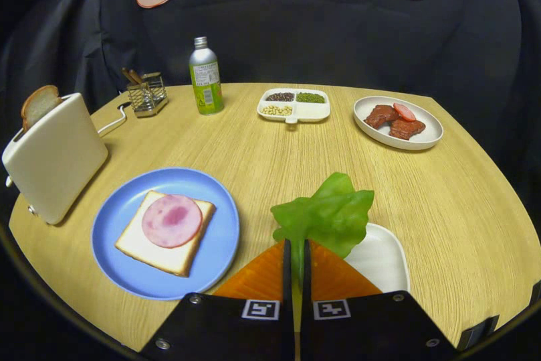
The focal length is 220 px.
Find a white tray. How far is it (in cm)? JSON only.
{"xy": [308, 112], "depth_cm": 47.0}
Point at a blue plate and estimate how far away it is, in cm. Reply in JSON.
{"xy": [154, 284], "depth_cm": 15.5}
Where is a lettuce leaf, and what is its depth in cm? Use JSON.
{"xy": [326, 217], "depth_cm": 15.6}
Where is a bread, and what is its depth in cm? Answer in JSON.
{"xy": [172, 260], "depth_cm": 17.4}
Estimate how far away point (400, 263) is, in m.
0.185
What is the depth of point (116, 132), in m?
0.413
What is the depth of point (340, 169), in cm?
33.9
